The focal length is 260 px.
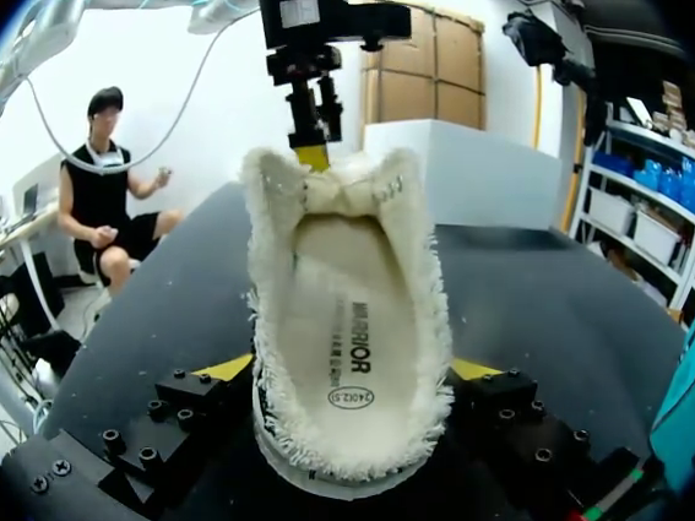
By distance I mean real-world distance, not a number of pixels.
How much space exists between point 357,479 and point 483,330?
0.134 m

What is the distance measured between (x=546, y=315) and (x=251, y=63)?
5.455ft

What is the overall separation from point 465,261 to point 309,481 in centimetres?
24.1

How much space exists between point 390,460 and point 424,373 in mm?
37

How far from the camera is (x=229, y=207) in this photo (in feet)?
1.320

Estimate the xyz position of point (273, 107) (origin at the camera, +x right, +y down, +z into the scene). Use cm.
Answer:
(-41.8, -87.6, 125.6)

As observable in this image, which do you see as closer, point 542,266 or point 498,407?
point 498,407

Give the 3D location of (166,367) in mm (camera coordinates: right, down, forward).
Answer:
(-104, 60, 112)

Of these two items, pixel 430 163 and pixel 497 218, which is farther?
pixel 497 218

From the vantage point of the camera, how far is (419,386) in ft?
0.294

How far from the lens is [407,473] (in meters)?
0.063

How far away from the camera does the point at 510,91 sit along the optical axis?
1108 mm

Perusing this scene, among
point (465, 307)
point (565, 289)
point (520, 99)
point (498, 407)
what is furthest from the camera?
point (520, 99)

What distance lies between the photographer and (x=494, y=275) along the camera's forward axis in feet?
0.736

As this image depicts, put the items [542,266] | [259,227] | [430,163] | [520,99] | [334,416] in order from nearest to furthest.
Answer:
[334,416], [259,227], [542,266], [430,163], [520,99]

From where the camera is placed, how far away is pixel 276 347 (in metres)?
0.091

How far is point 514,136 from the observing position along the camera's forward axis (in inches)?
47.44

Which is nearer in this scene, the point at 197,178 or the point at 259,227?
the point at 259,227

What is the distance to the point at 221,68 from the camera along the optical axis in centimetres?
106.7

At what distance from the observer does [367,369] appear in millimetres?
105

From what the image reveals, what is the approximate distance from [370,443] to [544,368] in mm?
125

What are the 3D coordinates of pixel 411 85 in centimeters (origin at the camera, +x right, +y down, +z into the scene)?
(35.7, -99.3, 119.5)

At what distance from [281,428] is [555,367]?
0.543ft
